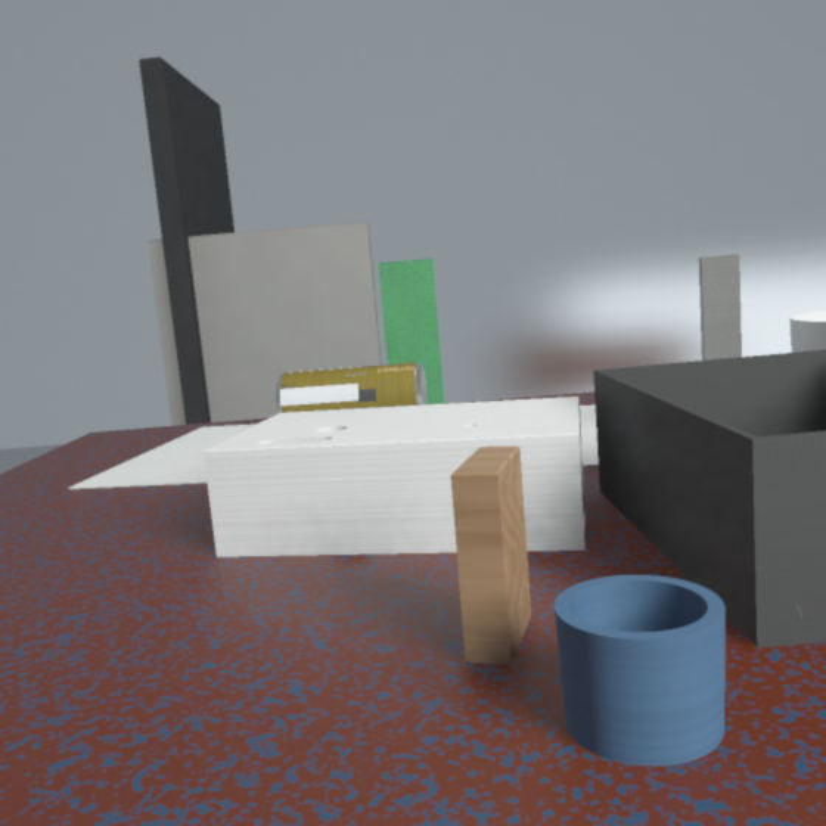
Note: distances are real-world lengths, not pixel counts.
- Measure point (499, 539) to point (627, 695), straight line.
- 7 cm
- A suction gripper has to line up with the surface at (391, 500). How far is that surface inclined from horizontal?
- 90°
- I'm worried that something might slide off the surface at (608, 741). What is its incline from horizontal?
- 88°
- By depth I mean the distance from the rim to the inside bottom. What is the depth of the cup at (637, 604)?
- 3 cm
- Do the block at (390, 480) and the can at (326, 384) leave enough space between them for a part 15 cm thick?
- yep
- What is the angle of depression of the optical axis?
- 9°
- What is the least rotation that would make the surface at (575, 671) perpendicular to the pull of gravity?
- 88°
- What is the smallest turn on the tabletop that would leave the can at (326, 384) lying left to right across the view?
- 6°
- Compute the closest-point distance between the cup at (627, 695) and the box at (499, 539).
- 3 cm
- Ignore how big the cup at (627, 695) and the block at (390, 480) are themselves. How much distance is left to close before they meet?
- 13 cm
